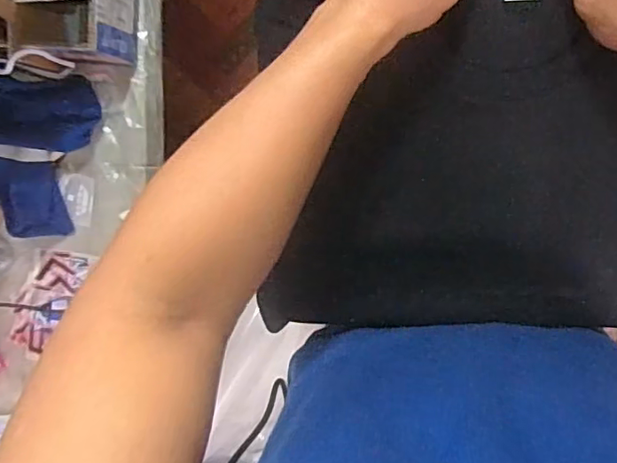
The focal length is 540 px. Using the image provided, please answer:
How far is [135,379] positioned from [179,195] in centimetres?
9.5

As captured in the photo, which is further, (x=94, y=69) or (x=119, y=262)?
(x=94, y=69)

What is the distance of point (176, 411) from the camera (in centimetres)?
26.1

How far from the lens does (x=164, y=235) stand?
0.977ft

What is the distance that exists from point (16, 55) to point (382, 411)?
0.492 meters

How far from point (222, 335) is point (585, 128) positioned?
12.17 inches

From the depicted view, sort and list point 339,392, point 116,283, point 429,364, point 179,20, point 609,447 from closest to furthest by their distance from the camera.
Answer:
point 609,447 < point 116,283 < point 339,392 < point 429,364 < point 179,20

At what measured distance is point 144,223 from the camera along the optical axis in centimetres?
30.1

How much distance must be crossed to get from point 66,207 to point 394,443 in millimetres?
518

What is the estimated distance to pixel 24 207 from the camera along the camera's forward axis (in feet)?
2.087

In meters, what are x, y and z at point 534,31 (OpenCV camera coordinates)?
(0.176, -0.156, 0.391)

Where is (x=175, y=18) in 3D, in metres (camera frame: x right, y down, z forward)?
(-0.330, -0.557, 1.466)

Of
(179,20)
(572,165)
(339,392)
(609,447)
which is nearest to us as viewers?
(609,447)

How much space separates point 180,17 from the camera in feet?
4.818

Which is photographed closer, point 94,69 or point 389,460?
point 389,460

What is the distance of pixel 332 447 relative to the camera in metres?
0.259

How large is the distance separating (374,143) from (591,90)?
177 millimetres

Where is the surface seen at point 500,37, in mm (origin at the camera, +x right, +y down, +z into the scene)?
(152, -153, 400)

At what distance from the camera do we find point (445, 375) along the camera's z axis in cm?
34.1

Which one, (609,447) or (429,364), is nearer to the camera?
(609,447)

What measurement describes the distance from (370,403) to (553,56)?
0.961ft

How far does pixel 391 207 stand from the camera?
45.4cm

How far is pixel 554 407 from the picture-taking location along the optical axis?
291 mm
